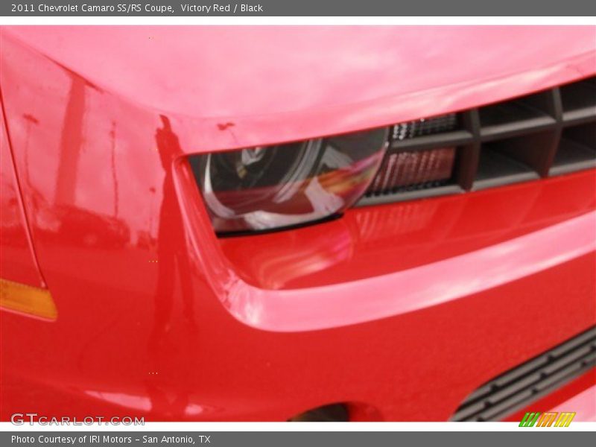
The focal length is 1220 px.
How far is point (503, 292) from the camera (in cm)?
181.3
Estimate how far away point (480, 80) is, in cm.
175.5
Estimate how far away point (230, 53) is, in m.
1.666
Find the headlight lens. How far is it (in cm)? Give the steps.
Location: (287, 180)
Endpoints: (205, 198), (382, 158)
Size in the image = sqrt((382 - 205)^2 + (198 - 158)^2) = 181 px
Actual size ≈ 26.0 cm
Distance from the camera = focal length * actual size / size in the image = 1220 * 26.0 / 181 = 175.2 cm
